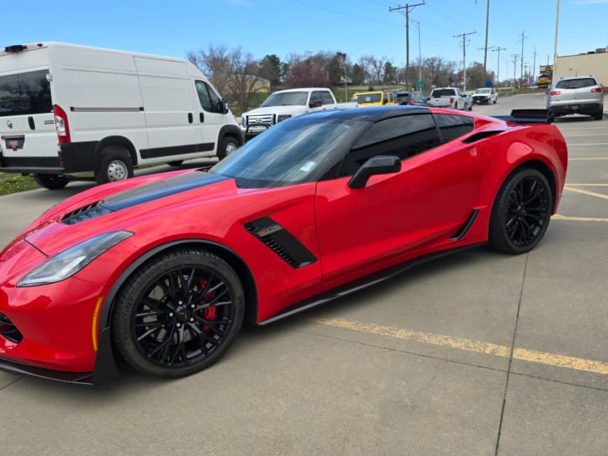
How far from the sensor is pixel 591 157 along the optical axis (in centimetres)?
987

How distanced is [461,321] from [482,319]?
0.14m

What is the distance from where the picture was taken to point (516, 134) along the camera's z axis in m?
4.03

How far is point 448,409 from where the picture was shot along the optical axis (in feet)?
7.36

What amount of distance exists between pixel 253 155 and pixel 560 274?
260 centimetres

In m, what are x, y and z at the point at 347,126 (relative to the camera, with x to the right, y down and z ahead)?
(0.31, -0.73, 3.34)

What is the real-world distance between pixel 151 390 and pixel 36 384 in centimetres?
69

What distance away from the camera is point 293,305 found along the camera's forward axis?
2.91 meters

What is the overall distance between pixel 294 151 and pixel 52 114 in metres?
6.03

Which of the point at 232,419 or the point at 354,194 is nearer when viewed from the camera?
the point at 232,419

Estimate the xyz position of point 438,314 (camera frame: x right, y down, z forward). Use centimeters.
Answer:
(91, 59, 319)

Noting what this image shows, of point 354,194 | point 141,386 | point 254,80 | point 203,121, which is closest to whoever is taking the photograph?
point 141,386

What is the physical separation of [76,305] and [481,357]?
7.06 feet

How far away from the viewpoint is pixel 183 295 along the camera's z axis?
2490 mm

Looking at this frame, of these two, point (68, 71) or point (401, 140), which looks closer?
point (401, 140)

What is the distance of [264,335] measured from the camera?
3040 mm

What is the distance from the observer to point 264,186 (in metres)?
2.94

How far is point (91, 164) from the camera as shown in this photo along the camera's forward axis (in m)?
8.07

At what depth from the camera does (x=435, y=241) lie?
141 inches

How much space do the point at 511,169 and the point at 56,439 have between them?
368 cm

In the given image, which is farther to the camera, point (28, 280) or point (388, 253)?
point (388, 253)

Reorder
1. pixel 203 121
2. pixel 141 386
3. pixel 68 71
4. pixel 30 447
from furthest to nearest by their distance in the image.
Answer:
pixel 203 121
pixel 68 71
pixel 141 386
pixel 30 447

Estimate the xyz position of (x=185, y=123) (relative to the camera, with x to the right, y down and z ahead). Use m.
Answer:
(-2.52, -2.23, 9.87)
